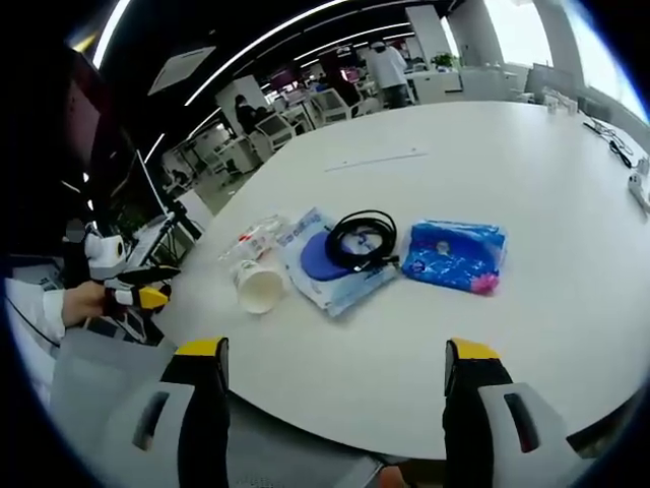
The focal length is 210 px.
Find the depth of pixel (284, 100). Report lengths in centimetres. Roughly 314.8 cm.
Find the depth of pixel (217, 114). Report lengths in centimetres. Roughly 422.4 cm.
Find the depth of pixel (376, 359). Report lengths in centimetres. Roughly 20.7 cm.
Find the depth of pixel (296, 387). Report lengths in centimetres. Roughly 21.3 cm.
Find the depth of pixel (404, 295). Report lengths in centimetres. Roughly 24.8 cm.
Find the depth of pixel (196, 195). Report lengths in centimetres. Roughly 182.7 cm.
